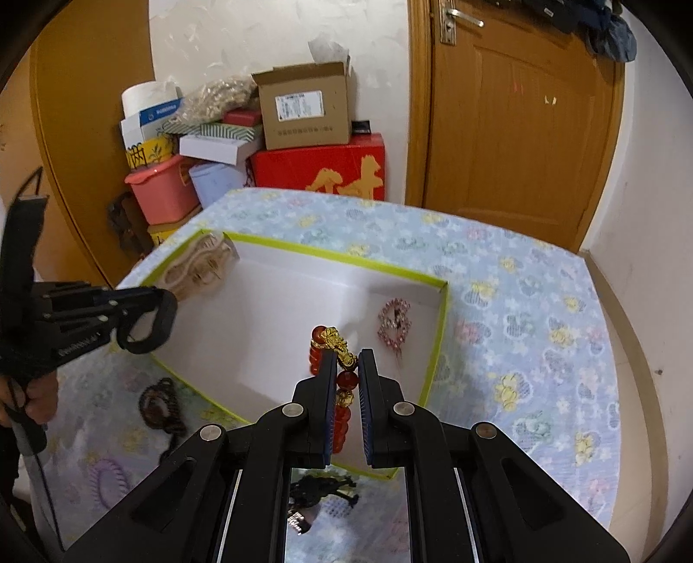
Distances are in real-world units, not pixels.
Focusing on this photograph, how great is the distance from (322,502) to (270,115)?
0.81 m

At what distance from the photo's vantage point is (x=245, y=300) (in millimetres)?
236

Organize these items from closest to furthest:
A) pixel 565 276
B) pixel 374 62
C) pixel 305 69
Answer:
pixel 565 276
pixel 305 69
pixel 374 62

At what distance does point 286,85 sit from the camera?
1.779 ft

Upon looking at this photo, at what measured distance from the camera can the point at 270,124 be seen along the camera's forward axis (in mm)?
626

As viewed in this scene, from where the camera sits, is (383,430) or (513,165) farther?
(513,165)

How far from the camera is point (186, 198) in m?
0.72

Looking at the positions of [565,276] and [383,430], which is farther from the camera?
[565,276]

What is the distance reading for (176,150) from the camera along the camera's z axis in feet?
2.10

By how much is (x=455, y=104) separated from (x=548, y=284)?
70.1cm

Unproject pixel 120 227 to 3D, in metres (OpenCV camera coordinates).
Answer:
(-0.734, -0.205, 0.621)

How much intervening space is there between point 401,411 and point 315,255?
0.18m

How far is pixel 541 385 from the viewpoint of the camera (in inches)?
6.21

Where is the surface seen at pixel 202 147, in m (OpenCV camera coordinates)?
(-0.395, -0.396, 0.584)

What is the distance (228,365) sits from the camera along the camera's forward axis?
18.8 cm

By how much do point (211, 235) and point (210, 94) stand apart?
22.02 inches

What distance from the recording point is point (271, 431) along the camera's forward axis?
61mm

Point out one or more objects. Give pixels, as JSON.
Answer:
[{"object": "brown bead string", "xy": [162, 405]}, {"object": "pale translucent bangle", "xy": [197, 266]}, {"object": "red bead bracelet", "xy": [341, 360]}, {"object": "purple ring", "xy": [108, 480]}]
